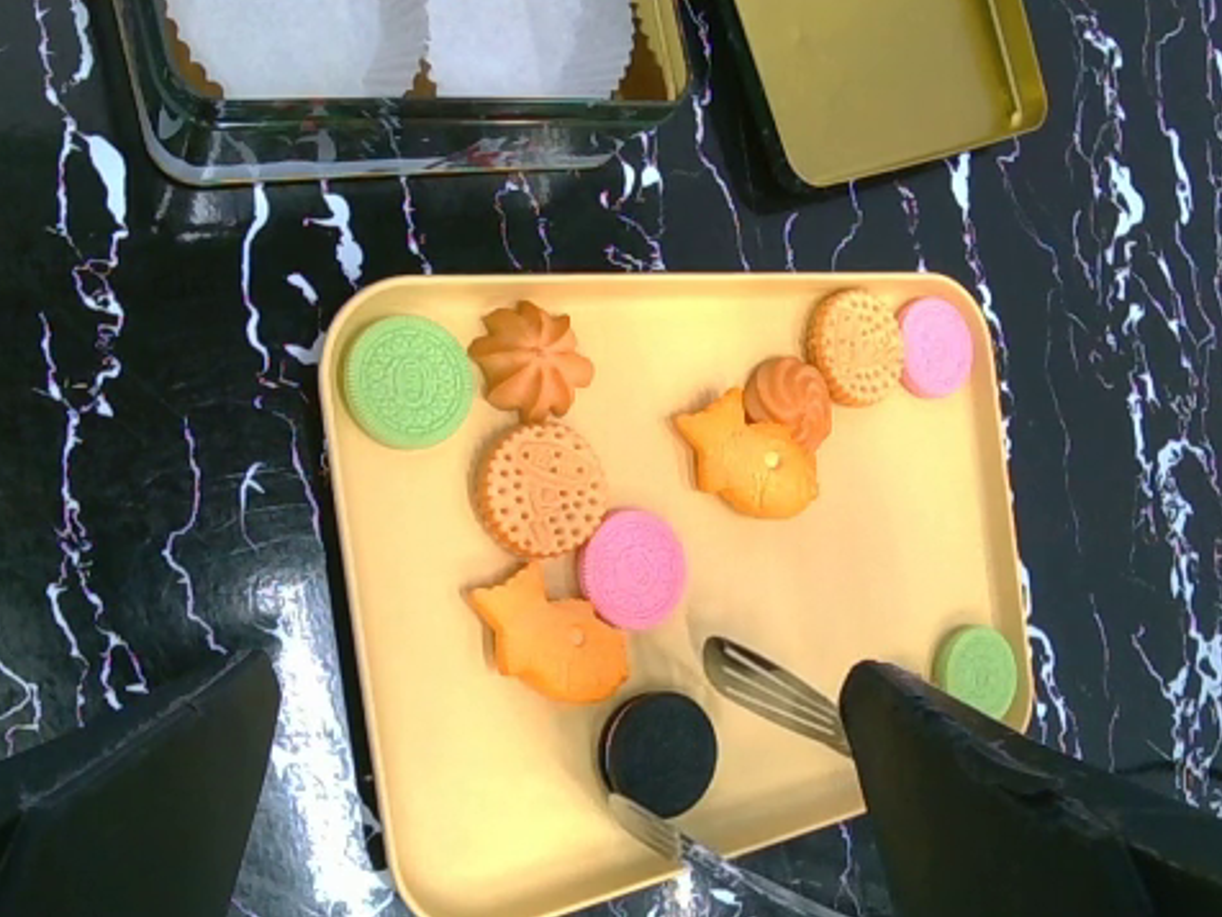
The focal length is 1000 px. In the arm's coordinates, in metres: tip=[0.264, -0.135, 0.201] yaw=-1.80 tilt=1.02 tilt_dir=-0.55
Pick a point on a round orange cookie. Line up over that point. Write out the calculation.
Round orange cookie: at (545, 491)
Spot straight below the gripper: (287, 650)
Offset right in the image ≈ 0.083 m
Offset up in the image ≈ 0.055 m
Image right, in the arm's axes = (cos(yaw), sin(yaw)) = (cos(-1.80), sin(-1.80)) = (-0.227, -0.974)
Image up, in the arm's axes = (-sin(yaw), cos(yaw)) = (0.974, -0.227)
Move = offset right × image right + offset up × image up = 0.083 × (-0.227, -0.974) + 0.055 × (0.974, -0.227) = (0.035, -0.093) m
Target = tip + move = (0.264, -0.135) + (0.035, -0.093) = (0.299, -0.228) m
Distance to move = √(0.035² + (-0.093)²) = 0.099 m
Lined up before moving (within 0.02 m)? 0.099 ≥ 0.02, so no
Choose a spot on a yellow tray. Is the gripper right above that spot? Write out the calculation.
Yellow tray: at (504, 838)
Spot straight below the gripper: (287, 650)
Offset right in the image ≈ 0.076 m
Offset up in the image ≈ -0.065 m
Image right, in the arm's axes = (cos(yaw), sin(yaw)) = (cos(-1.80), sin(-1.80)) = (-0.227, -0.974)
Image up, in the arm's axes = (-sin(yaw), cos(yaw)) = (0.974, -0.227)
Move = offset right × image right + offset up × image up = 0.076 × (-0.227, -0.974) + (-0.065) × (0.974, -0.227) = (-0.081, -0.059) m
Target = tip + move = (0.264, -0.135) + (-0.081, -0.059) = (0.183, -0.194) m
Distance to move = √((-0.081)² + (-0.059)²) = 0.100 m
Lined up (within 0.02 m)? 0.100 ≥ 0.02, so no
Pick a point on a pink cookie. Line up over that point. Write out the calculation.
Pink cookie: at (635, 553)
Spot straight below the gripper: (287, 650)
Offset right in the image ≈ 0.122 m
Offset up in the image ≈ 0.037 m
Image right, in the arm's axes = (cos(yaw), sin(yaw)) = (cos(-1.80), sin(-1.80)) = (-0.227, -0.974)
Image up, in the arm's axes = (-sin(yaw), cos(yaw)) = (0.974, -0.227)
Move = offset right × image right + offset up × image up = 0.122 × (-0.227, -0.974) + 0.037 × (0.974, -0.227) = (0.008, -0.127) m
Target = tip + move = (0.264, -0.135) + (0.008, -0.127) = (0.272, -0.262) m
Distance to move = √(0.008² + (-0.127)²) = 0.127 m
Lined up before moving (within 0.02 m)? 0.127 ≥ 0.02, so no
